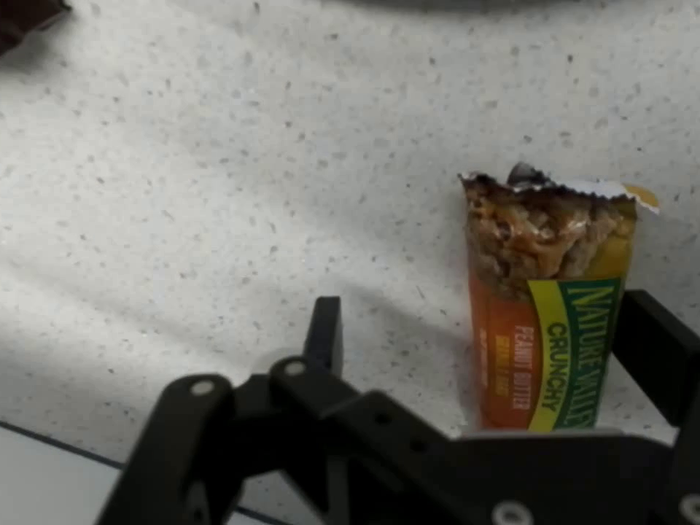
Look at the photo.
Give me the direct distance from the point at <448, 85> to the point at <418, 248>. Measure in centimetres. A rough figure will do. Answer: 5 cm.
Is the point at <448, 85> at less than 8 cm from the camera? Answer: No.
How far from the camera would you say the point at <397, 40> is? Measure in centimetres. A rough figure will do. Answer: 14 cm.
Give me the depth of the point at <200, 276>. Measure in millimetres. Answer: 194 mm.
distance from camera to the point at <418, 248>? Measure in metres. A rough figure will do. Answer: 0.17 m.
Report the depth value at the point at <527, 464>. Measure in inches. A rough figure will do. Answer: 3 in.
